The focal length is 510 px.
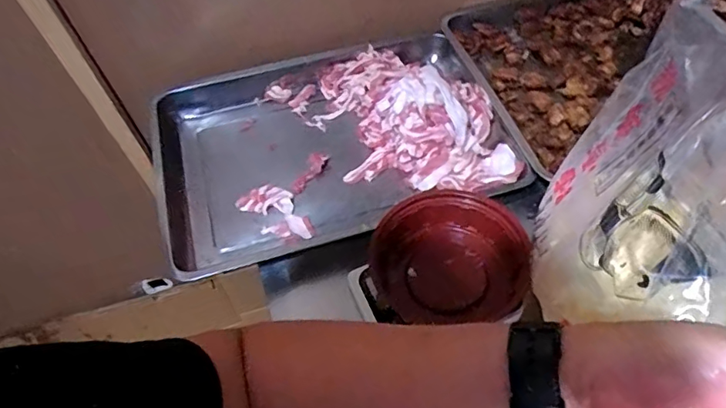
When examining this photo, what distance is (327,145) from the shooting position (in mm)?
784

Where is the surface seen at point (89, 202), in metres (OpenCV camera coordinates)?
(-0.508, -0.004, 0.955)

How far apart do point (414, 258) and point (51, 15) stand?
0.581 m

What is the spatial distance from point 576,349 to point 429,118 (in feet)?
1.663

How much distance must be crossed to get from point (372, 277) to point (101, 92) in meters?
0.537

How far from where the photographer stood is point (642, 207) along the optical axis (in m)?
0.382

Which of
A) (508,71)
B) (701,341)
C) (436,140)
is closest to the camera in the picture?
(701,341)

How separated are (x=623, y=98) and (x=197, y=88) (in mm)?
613

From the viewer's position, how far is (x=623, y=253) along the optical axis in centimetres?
37.6

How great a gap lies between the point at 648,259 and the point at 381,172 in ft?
1.379

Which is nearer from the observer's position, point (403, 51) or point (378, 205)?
point (378, 205)

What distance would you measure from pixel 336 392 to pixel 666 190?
27.8cm

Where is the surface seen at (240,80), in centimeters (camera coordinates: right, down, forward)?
(-19.5, -19.7, 81.8)

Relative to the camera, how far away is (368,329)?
0.970 ft

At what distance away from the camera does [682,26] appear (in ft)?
1.350

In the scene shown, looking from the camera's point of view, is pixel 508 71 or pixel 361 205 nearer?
pixel 361 205

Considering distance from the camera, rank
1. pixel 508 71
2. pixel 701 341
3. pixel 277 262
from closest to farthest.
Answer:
pixel 701 341 < pixel 277 262 < pixel 508 71

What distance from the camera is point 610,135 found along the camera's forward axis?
1.570 feet

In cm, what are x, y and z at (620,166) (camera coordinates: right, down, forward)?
(22.4, -3.3, 44.7)

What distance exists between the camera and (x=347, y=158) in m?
0.759

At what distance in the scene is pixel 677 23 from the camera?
0.421 m

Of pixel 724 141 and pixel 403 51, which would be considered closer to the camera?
pixel 724 141

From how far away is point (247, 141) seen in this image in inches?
31.69
